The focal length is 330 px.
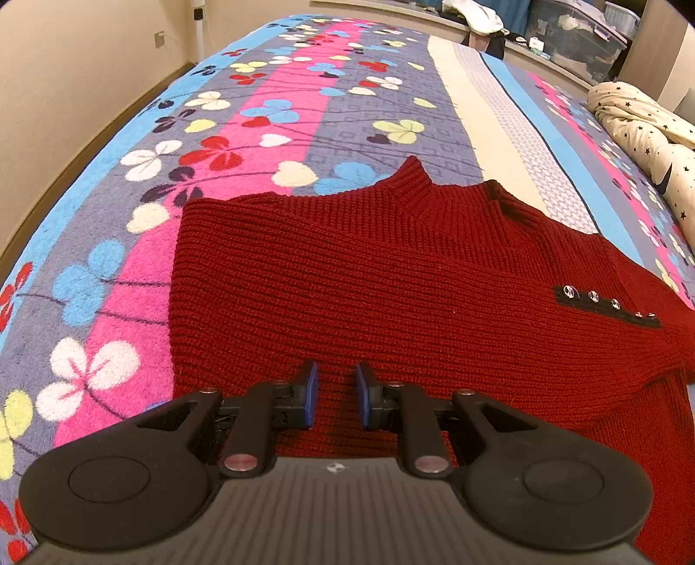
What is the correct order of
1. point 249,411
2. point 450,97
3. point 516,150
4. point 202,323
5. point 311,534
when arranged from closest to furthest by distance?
point 311,534 < point 249,411 < point 202,323 < point 516,150 < point 450,97

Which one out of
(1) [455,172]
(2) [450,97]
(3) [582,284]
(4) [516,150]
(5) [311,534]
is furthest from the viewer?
(2) [450,97]

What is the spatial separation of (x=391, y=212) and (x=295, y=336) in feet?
0.42

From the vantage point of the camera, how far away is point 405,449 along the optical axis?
0.06 m

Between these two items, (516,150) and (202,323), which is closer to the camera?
(202,323)

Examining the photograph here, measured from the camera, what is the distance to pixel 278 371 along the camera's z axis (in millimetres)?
163

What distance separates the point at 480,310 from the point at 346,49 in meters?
0.69

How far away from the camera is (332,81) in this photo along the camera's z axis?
0.45 m

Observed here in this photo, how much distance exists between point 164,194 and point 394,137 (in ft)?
0.87

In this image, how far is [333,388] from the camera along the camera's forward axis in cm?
16.0

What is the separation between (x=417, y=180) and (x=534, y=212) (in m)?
0.13

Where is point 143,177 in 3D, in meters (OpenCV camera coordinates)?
(-0.189, -0.110, 0.261)

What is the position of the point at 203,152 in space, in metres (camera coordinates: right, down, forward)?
(-0.139, -0.142, 0.292)

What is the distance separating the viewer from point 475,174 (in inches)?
13.33

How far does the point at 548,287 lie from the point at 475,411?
0.20m

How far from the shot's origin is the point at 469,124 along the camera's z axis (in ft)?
1.40

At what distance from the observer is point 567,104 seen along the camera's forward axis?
2.617ft

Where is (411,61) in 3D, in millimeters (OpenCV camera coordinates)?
(169, -532, 600)

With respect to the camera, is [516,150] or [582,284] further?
[516,150]

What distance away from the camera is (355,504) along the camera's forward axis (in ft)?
0.16

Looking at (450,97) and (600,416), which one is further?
(450,97)

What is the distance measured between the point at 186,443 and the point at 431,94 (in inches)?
23.66

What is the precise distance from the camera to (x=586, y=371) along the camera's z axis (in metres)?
0.18
